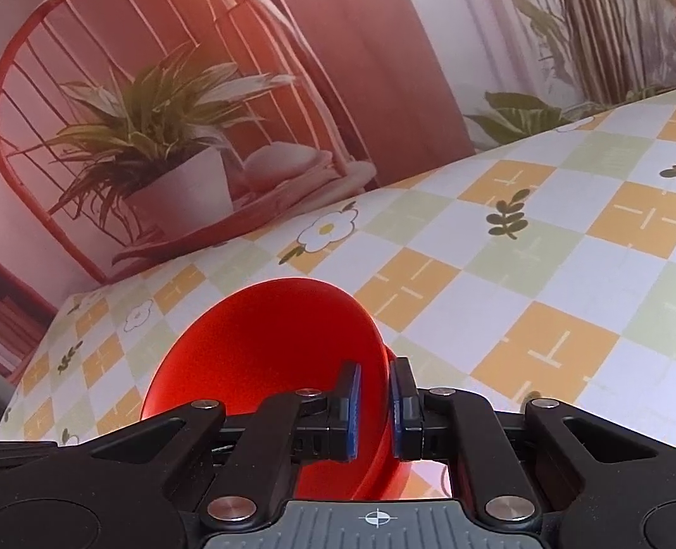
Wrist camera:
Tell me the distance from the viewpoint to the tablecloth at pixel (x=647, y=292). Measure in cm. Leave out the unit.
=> 21.3
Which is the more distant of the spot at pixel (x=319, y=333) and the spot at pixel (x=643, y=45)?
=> spot at pixel (x=643, y=45)
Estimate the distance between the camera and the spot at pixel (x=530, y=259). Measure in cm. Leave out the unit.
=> 27.3
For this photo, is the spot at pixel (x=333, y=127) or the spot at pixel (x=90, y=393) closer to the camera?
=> spot at pixel (x=90, y=393)
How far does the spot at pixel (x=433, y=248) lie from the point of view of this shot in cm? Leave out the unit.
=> 32.4
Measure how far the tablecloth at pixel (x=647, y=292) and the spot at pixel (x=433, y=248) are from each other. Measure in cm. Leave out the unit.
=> 15.1
